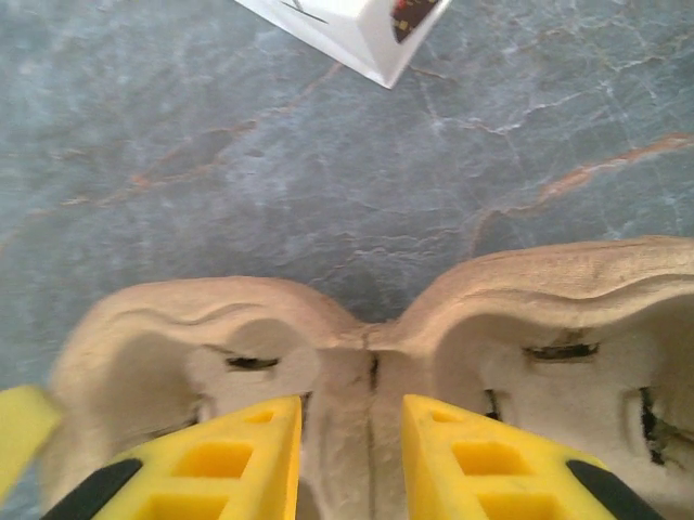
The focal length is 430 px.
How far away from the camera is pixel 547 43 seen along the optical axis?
0.16m

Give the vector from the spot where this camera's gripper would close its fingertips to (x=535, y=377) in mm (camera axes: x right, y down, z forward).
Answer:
(50, -2, 22)

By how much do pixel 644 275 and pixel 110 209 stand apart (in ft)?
0.75

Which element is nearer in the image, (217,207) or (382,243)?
(382,243)

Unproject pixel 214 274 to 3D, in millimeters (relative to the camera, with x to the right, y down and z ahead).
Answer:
(-65, 9, 200)

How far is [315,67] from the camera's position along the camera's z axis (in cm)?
18.9

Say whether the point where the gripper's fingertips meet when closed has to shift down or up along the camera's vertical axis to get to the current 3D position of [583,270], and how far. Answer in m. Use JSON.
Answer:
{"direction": "up", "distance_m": 0.032}

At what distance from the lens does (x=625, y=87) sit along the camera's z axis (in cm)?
15.5

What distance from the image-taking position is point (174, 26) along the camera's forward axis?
0.21m

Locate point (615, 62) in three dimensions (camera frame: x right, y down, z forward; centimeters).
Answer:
(9.8, -7.2, 15.6)

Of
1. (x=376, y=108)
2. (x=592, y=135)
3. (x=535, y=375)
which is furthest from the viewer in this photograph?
(x=376, y=108)

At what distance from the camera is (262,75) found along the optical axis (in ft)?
0.65

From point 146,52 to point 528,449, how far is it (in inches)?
9.52

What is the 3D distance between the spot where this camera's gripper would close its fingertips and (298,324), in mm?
31

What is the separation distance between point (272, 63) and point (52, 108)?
0.442 feet

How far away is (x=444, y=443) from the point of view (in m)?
0.07

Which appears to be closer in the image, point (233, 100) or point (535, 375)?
point (535, 375)

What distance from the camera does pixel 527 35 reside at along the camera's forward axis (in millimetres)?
165

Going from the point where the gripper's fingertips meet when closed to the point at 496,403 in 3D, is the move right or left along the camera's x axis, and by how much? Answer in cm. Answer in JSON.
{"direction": "right", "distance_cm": 4.0}

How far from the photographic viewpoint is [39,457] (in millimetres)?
132

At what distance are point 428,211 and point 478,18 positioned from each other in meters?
0.08

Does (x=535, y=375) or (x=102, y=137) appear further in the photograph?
(x=102, y=137)

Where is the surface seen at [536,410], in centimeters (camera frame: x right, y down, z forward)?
(5.1, 4.2, 11.6)

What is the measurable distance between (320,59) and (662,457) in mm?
188

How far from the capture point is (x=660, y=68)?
152mm

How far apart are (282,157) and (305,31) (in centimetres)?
5.3

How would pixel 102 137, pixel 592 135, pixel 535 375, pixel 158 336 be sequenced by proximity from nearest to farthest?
pixel 535 375, pixel 158 336, pixel 592 135, pixel 102 137
